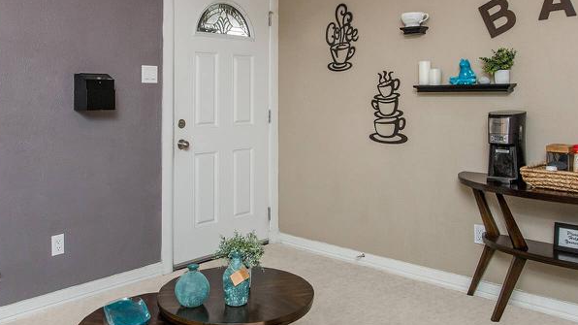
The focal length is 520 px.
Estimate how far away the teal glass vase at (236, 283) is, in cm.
211.3
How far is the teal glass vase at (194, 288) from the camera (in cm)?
208.6
